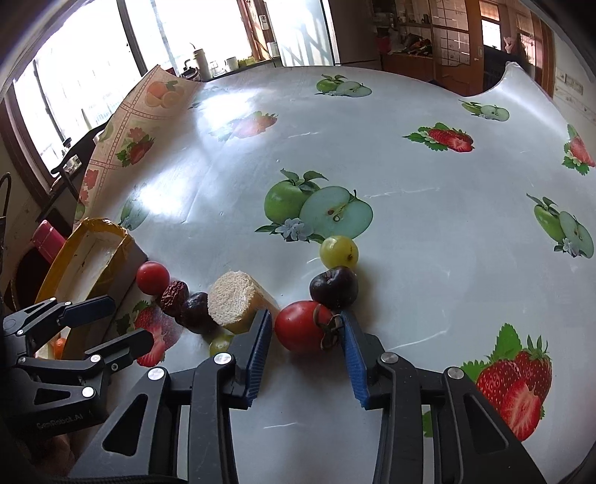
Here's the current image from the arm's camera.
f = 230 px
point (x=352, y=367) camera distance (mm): 82
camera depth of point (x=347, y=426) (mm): 90
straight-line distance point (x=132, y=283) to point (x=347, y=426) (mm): 230
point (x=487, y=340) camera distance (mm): 92
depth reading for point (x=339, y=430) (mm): 89
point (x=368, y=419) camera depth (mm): 89
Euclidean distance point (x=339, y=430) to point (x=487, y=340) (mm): 95
